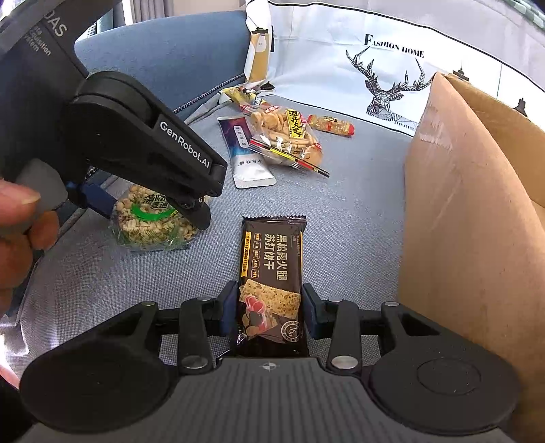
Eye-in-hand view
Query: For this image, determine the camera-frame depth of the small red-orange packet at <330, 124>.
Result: approx. 31.9 cm
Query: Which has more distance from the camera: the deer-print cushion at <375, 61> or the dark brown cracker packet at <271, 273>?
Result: the deer-print cushion
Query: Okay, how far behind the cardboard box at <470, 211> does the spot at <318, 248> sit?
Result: approx. 10.4 cm
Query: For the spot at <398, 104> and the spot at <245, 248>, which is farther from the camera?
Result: the spot at <398, 104>
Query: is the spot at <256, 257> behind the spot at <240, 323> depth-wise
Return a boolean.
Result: true
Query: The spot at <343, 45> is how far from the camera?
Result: approx. 40.0 cm
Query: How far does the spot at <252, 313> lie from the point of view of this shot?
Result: approx. 12.7 cm
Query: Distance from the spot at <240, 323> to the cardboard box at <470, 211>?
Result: approx. 12.9 cm
